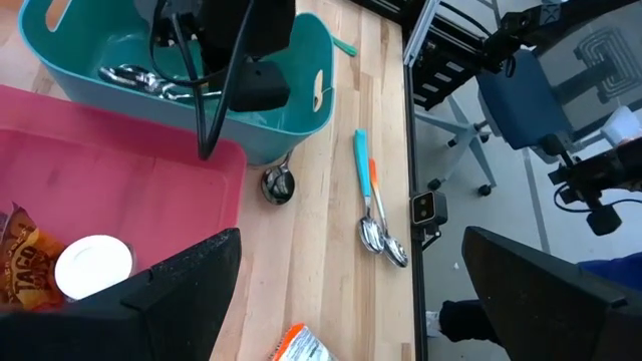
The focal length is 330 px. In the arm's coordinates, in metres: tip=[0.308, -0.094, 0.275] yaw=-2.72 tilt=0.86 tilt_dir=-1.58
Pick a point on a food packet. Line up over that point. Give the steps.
Food packet: at (30, 250)
Going straight down, the gripper lands at: (219, 298)
Error right in the picture ≈ -0.146 m
Error up in the picture ≈ 0.023 m
Picture right, in the arm's axes = (cos(yaw), sin(yaw)) = (cos(-2.72), sin(-2.72)) = (-0.912, -0.409)
Picture up, in the arm's axes = (-sin(yaw), cos(yaw)) = (0.409, -0.912)
Move = error right · picture right + error up · picture up = -0.146 · (-0.912, -0.409) + 0.023 · (0.409, -0.912) = (0.143, 0.039) m
Goal = tip + move = (0.308, -0.094) + (0.143, 0.039) = (0.451, -0.055) m
Length of the move = √(0.143² + 0.039²) = 0.148 m
Lined up before moving (within 0.02 m)? 0.148 ≥ 0.02, so no
